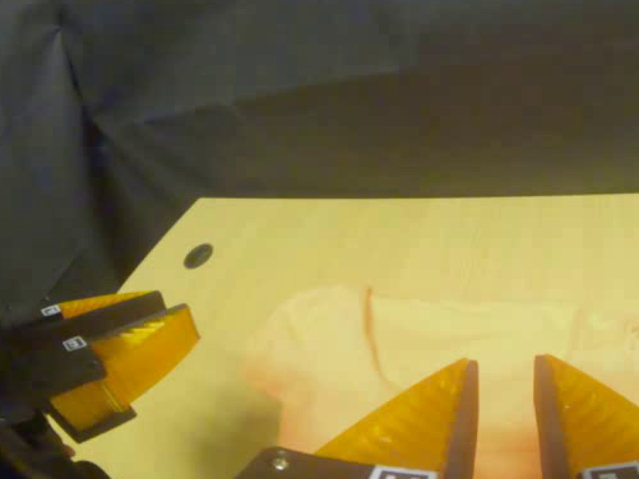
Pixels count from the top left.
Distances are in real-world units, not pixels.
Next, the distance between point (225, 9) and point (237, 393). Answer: 52.6 centimetres
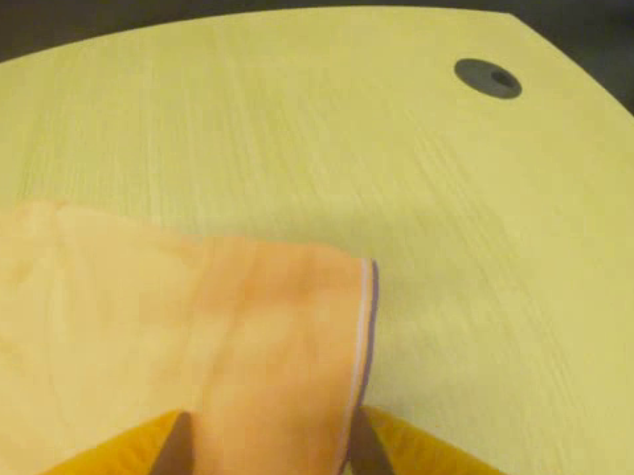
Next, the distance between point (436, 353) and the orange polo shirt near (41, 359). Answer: 15.9 centimetres
